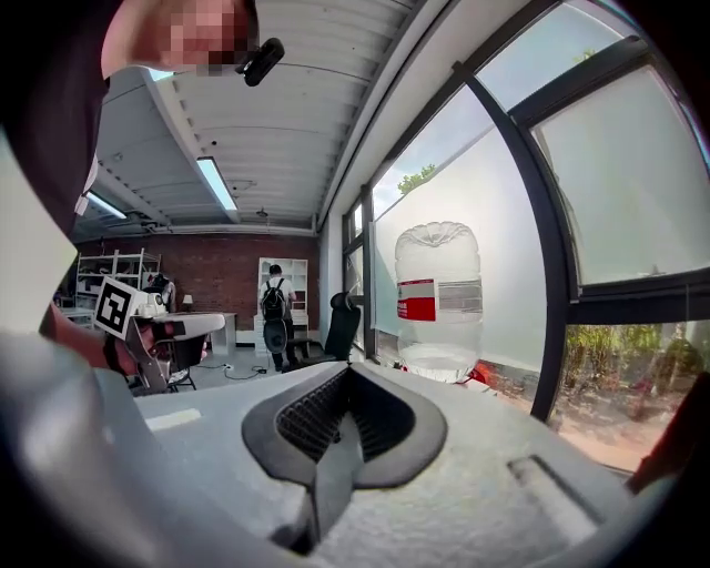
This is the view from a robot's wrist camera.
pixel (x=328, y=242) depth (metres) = 2.85
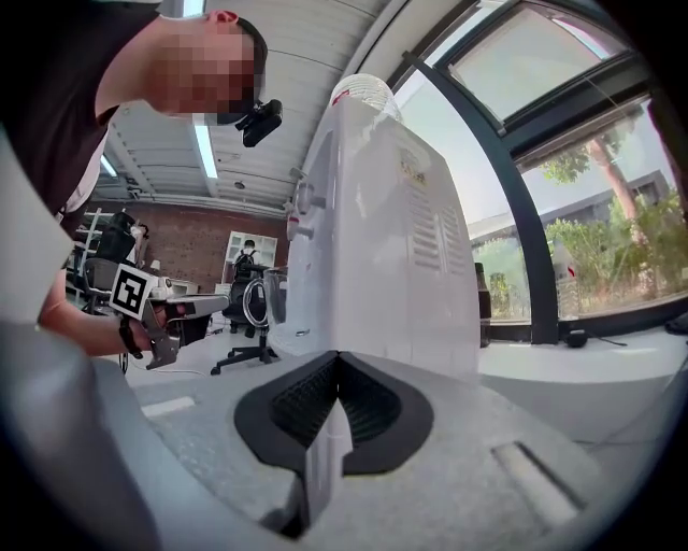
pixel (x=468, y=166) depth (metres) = 0.53
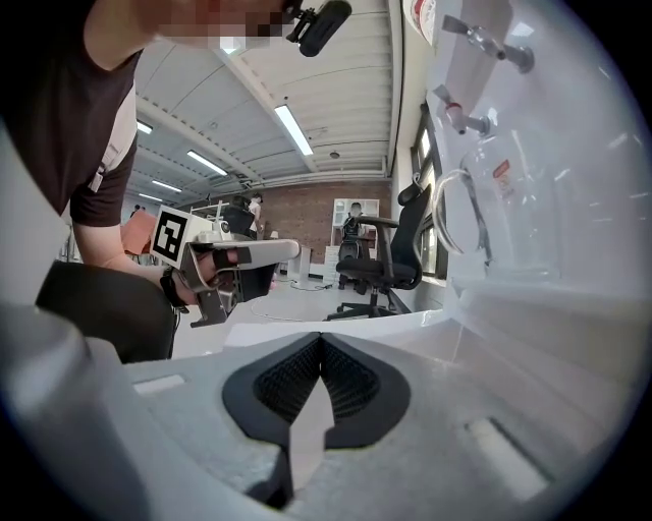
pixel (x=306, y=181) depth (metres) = 3.90
